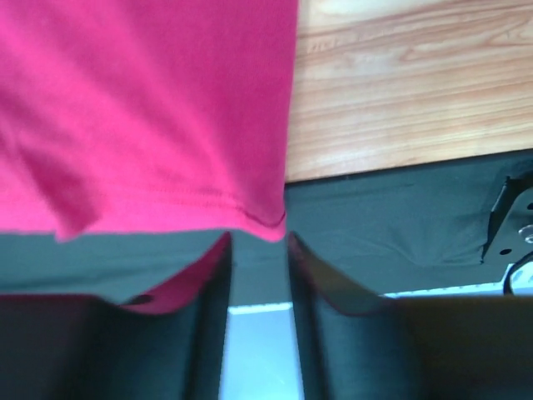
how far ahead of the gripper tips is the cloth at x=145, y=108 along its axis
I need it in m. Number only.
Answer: 0.026
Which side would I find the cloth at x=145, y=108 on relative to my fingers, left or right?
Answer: left
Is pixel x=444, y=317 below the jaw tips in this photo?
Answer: yes
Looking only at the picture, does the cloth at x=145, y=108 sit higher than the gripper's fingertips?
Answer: yes
